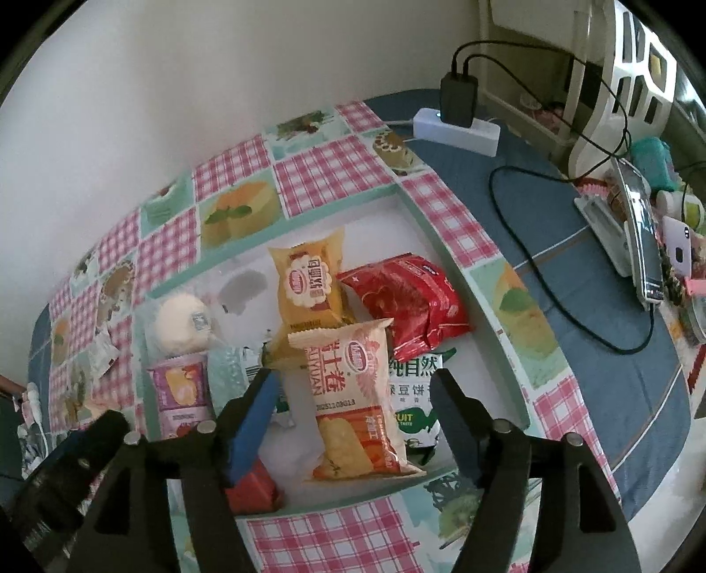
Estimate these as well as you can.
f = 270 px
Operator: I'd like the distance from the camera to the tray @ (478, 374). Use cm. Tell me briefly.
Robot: 18.0 cm.
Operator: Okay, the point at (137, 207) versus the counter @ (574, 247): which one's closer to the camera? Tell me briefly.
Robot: The counter @ (574, 247) is closer to the camera.
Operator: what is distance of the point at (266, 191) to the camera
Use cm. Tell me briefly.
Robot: About 30.9 cm.
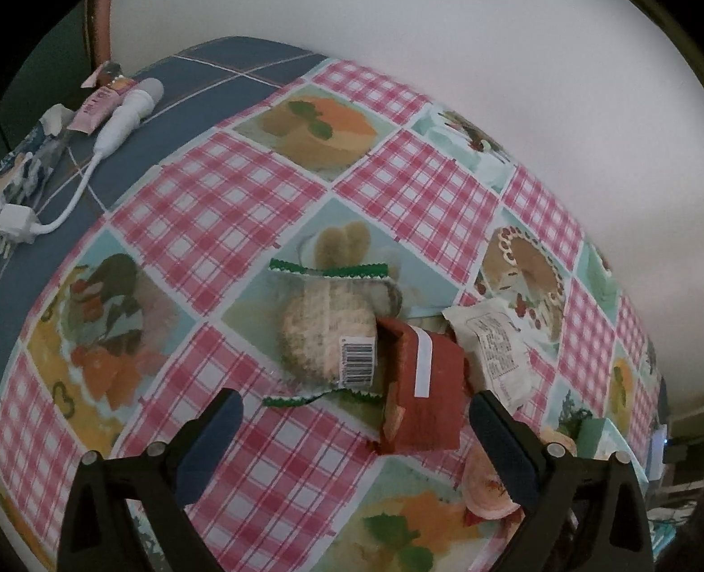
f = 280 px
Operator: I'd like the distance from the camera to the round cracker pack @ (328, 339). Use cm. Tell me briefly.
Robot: 13.4 cm.
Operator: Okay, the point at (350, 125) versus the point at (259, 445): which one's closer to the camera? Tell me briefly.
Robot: The point at (259, 445) is closer to the camera.
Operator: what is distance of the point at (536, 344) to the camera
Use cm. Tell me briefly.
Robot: About 19.6 cm.
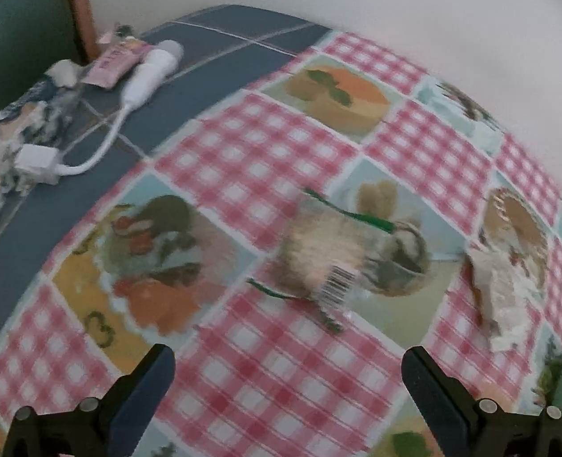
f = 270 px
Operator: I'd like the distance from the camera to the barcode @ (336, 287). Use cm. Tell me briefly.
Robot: 15.0 cm.
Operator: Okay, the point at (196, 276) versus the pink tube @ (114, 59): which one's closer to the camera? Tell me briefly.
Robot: The point at (196, 276) is closer to the camera.
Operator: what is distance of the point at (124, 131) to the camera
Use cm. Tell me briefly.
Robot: About 22.2 cm.
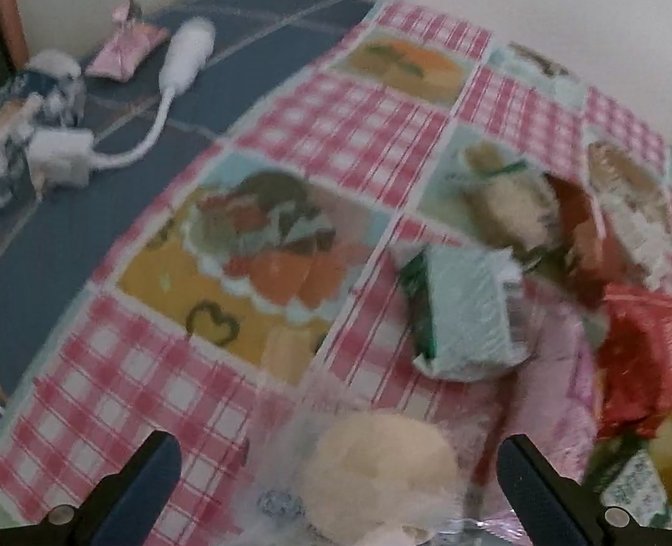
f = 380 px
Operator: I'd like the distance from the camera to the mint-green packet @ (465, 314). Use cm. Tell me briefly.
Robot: 16.5 cm.
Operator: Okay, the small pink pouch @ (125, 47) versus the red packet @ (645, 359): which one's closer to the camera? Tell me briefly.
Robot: The red packet is closer to the camera.
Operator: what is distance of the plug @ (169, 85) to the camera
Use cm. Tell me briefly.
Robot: About 25.9 cm.
